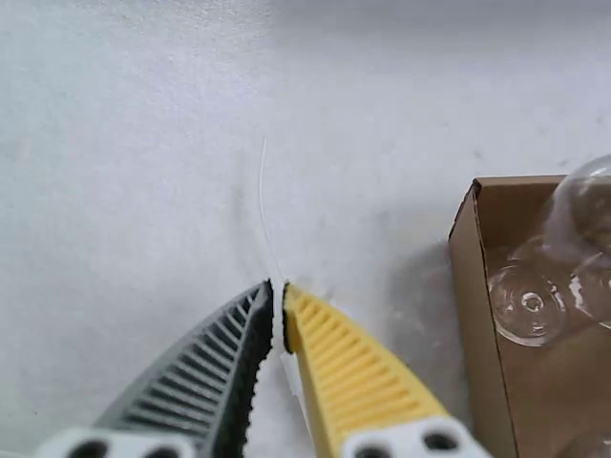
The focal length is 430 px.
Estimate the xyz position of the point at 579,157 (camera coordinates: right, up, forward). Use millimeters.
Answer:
(146, 39, 231)

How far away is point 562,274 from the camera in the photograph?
0.654 ft

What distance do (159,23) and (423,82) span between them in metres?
0.177

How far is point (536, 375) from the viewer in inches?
7.28

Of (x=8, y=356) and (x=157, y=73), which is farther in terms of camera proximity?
(x=157, y=73)

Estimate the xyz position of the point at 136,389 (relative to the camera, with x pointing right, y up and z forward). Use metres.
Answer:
(-0.033, -0.031, 0.085)

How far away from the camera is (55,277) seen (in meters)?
0.207

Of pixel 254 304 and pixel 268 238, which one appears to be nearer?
pixel 254 304

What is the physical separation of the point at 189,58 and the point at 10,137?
11.3cm

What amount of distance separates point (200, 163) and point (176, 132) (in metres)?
0.028

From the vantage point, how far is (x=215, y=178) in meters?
0.230

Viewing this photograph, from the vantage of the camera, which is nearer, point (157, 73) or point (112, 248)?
point (112, 248)

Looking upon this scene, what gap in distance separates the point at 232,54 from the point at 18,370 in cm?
20.8

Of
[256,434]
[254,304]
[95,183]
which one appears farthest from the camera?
[95,183]

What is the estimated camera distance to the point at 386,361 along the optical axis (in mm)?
94

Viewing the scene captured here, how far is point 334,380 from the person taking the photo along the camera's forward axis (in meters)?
0.092

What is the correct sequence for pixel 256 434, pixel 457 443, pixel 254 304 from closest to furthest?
pixel 457 443
pixel 254 304
pixel 256 434

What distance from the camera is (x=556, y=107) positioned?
24.8 centimetres

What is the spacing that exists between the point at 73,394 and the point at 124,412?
12.7cm

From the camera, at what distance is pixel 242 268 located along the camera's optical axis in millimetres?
206

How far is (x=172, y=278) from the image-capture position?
20.4 cm

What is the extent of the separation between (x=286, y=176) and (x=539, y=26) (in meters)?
0.198

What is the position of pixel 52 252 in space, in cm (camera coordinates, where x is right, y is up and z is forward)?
(-12.6, -1.1, 21.3)
